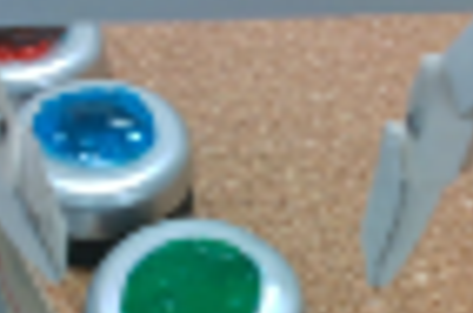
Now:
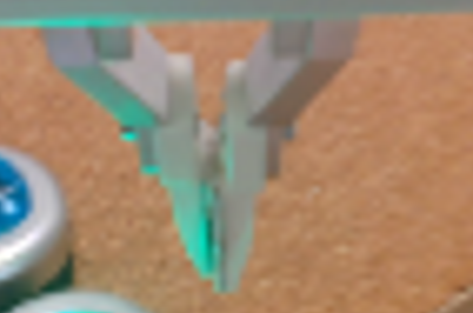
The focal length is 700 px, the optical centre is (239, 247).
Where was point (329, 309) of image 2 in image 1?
[455, 259]
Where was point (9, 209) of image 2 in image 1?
[136, 139]
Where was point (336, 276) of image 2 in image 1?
[463, 226]
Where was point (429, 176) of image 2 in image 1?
out of view
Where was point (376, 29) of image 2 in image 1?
out of view
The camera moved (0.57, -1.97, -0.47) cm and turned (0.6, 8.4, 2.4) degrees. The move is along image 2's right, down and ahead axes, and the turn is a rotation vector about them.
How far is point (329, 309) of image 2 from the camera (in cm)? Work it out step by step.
In image 1: (455, 259)
Lens distortion: small
Without the rotation = (455, 259) rotated by (-0.6, -8.4, -2.4) degrees = (347, 259)
Disparity in y = 259 - 309 = -50 px
Pixels from centre = 259 - 247 = 12 px
Depth = (focal length * move down - pixels from centre * move ahead) / disparity = (700 * (-1.97) - 12 * (-0.47)) / (-50) = (-1379 - (-5.64)) / (-50) = -1373.36 / (-50) = 27.5 cm
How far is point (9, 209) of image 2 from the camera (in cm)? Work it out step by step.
In image 1: (136, 139)
Lens distortion: small
Without the rotation = (136, 139) rotated by (-0.6, -8.4, -2.4) degrees = (24, 150)
Disparity in y = 150 - 209 = -59 px
Pixels from centre = 150 - 247 = -97 px
Depth = (focal length * move down - pixels from centre * move ahead) / disparity = (700 * (-1.97) - (-97) * (-0.47)) / (-59) = (-1379 - 45.59) / (-59) = -1424.59 / (-59) = 24.1 cm
